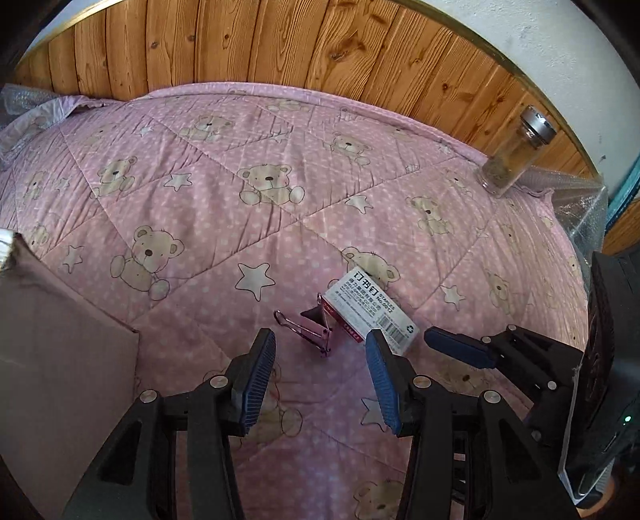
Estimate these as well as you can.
1. depth check: the point at (468, 193) vs the point at (123, 332), which is farther
The point at (468, 193) is more distant.
2. Give the depth of the point at (223, 315) relative to the camera. Use centimeters. No need to be exact.
Its depth is about 15 centimeters.
3. For this image, is the point at (153, 286) less than 27 centimeters away from the camera? True or false?
true
4. Please verify whether the lens is less than 17 centimeters from the point at (395, 149). True or false?
false
5. Could you estimate how far the point at (417, 108) is from the camera? Use centimeters. No need to be exact.
I'd say 33 centimeters.
6. what is distance of the point at (275, 71) to the camera
Use centimeters. No need to be exact.
I'd say 28 centimeters.
